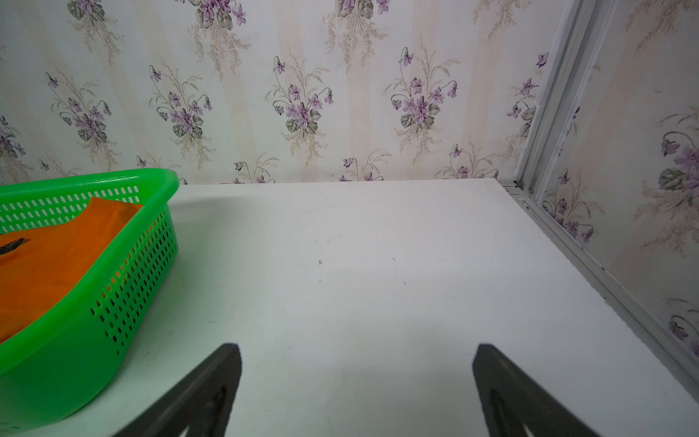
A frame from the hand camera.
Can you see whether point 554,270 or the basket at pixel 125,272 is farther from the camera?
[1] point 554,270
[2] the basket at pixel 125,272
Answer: [1] point 554,270
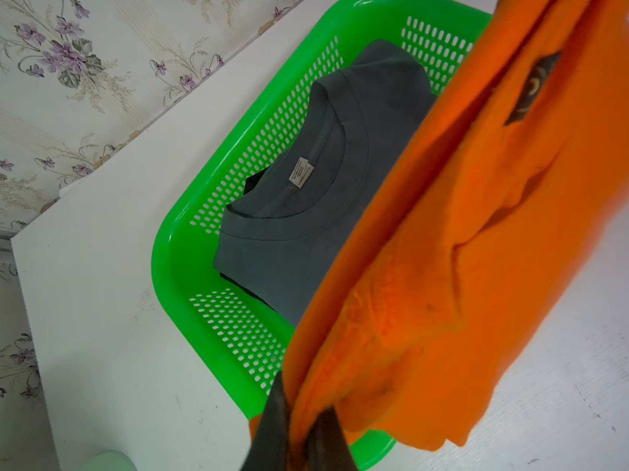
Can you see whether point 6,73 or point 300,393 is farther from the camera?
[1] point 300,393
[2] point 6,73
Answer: [2] point 6,73
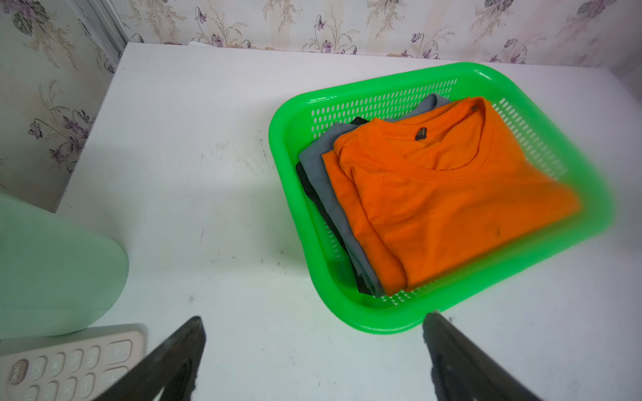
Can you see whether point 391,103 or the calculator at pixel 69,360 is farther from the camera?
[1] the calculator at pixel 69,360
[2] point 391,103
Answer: [2] point 391,103
